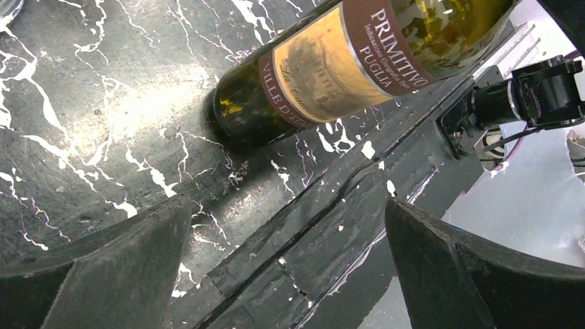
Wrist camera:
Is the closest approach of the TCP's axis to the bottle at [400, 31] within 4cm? No
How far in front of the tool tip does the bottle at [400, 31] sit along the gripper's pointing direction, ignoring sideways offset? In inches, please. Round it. 3in
